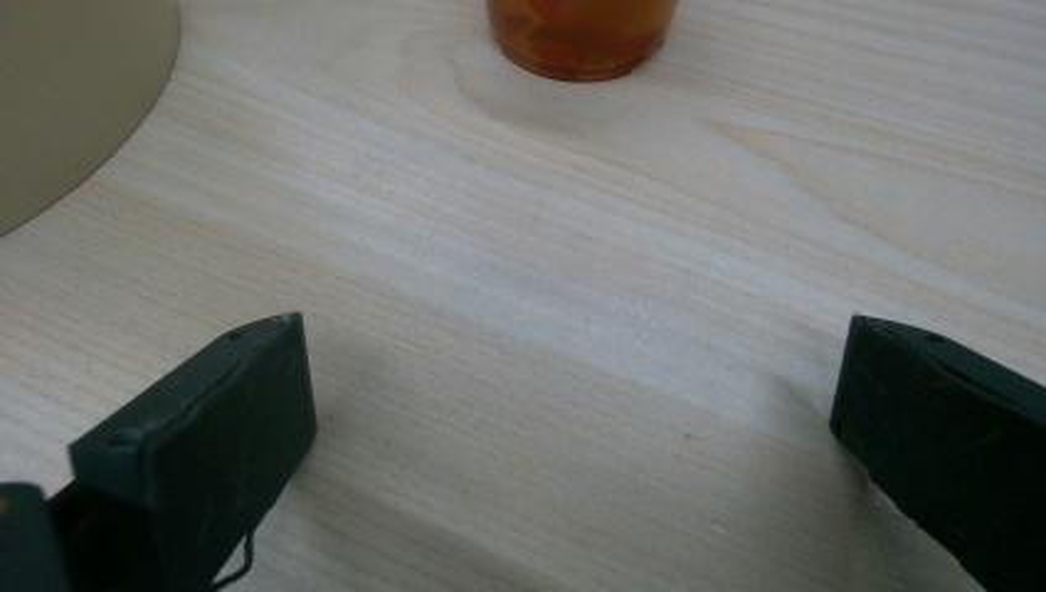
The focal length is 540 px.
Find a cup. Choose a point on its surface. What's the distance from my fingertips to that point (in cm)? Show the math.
Where the fingertips would meet: pixel (564, 337), depth ≈ 11.2 cm
Cup: pixel (580, 35), depth ≈ 12.5 cm
Ahead = object depth - fingertip depth = 12.5 - 11.2 = 1.3 cm
Right of the fingertips ≈ 0.5 cm
Down from the fingertips ≈ -7.0 cm
Total distance = sqrt(ahead^2 + right^2 + down^2) = sqrt(1.3^2 + 0.5^2 + (-7.0)^2) = 7.1 cm
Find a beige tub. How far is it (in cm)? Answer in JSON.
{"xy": [62, 99], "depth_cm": 11.4}
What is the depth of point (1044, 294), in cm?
10.9
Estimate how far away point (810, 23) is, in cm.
14.8
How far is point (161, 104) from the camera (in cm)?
13.4
